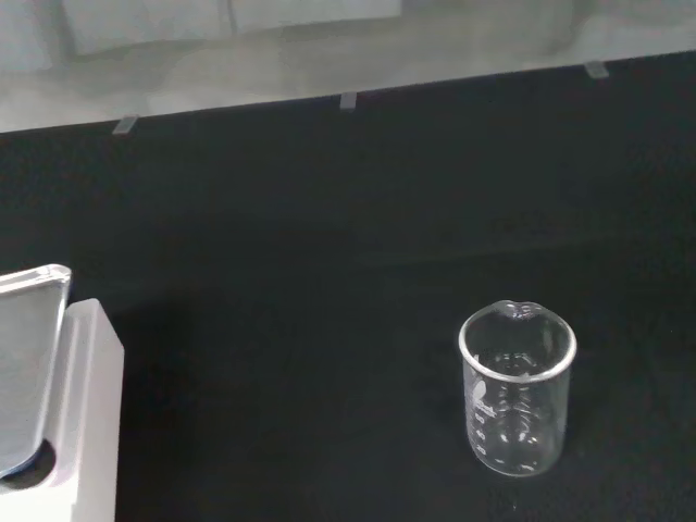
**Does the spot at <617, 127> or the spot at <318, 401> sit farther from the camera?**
The spot at <617, 127>

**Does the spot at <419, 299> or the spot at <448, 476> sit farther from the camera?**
The spot at <419, 299>

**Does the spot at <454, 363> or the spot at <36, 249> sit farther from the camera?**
The spot at <36, 249>

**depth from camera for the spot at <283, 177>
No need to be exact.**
0.62 m

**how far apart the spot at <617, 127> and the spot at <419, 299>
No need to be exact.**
0.29 m

